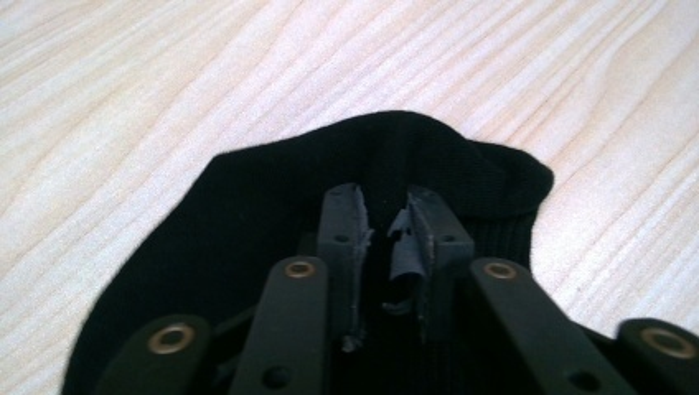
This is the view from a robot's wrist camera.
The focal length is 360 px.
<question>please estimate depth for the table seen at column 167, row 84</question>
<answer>Roughly 12.7 cm</answer>
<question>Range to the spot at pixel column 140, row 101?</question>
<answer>Roughly 12.6 cm</answer>
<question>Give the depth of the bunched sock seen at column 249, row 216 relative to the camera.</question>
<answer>Roughly 9.8 cm</answer>
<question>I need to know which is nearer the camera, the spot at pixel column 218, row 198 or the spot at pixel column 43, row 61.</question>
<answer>The spot at pixel column 218, row 198</answer>
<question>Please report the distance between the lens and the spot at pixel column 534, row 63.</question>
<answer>Roughly 13.3 cm</answer>
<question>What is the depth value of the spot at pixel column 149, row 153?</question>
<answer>Roughly 12.0 cm</answer>
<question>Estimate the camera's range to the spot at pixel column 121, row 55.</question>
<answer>Roughly 13.0 cm</answer>
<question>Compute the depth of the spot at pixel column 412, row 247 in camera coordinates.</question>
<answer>Roughly 8.9 cm</answer>
